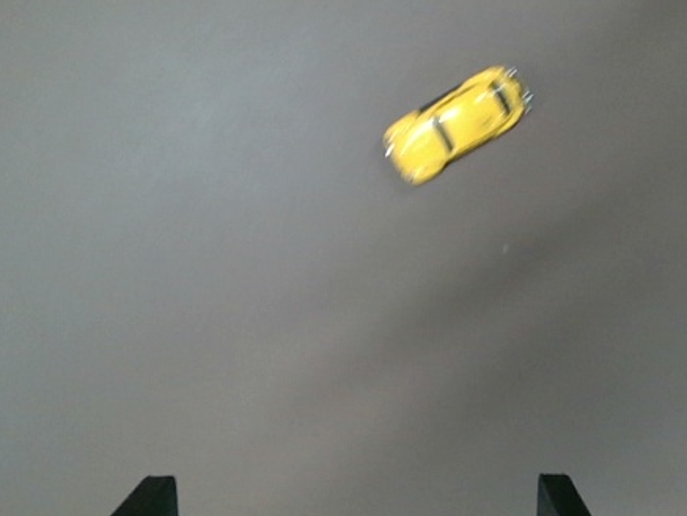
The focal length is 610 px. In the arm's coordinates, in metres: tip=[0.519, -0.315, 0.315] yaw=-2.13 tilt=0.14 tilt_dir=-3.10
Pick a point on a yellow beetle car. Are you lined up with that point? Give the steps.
Yellow beetle car: at (489, 103)
Spot straight below the gripper: (352, 254)
Offset right in the image: about 0.106 m
Offset up in the image: about 0.113 m
Image right, in the arm's axes = (cos(yaw), sin(yaw)) = (cos(-2.13), sin(-2.13)) = (-0.531, -0.848)
Image up, in the arm's axes = (-sin(yaw), cos(yaw)) = (0.848, -0.531)
Move = offset right * image right + offset up * image up = 0.106 * (-0.531, -0.848) + 0.113 * (0.848, -0.531) = (0.040, -0.150) m
Goal = tip + move = (0.519, -0.315) + (0.040, -0.150) = (0.559, -0.465) m
Distance to move = sqrt(0.040^2 + (-0.150)^2) = 0.155 m
Lined up (within 0.02 m)? 0.155 >= 0.02, so no
